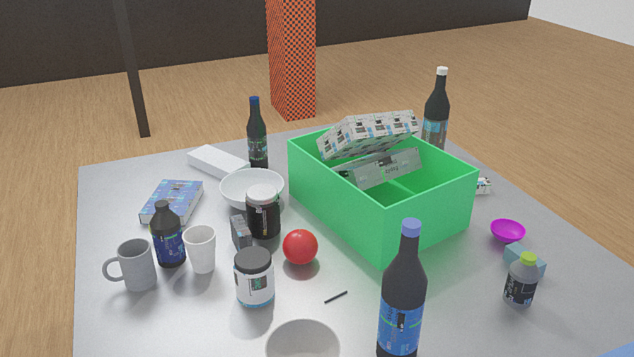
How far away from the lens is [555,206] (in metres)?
2.50

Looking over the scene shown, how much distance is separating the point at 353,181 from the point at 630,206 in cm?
200.2

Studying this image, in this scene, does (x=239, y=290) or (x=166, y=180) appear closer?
(x=239, y=290)

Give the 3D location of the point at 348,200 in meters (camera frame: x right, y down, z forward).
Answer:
(0.073, 0.050, 1.139)

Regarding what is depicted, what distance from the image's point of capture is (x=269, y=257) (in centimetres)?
99.4

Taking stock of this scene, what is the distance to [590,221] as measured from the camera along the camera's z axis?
2388mm

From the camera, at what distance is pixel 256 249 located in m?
1.01

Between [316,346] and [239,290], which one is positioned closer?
[316,346]

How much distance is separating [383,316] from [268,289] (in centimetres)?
26.8

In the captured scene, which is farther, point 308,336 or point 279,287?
point 279,287

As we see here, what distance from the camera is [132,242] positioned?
42.15 inches

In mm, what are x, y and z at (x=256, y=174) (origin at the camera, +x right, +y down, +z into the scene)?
(-175, -11, 1410)

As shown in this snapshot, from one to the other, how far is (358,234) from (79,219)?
2.428ft

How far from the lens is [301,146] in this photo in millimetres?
1343

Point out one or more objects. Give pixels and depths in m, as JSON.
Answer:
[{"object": "book", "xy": [177, 197], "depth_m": 1.322}, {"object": "mug", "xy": [134, 268], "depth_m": 1.026}, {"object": "box", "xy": [240, 232], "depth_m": 1.124}]

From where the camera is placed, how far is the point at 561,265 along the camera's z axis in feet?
3.70

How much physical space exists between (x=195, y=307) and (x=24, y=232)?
1723mm

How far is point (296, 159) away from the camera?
1301 millimetres
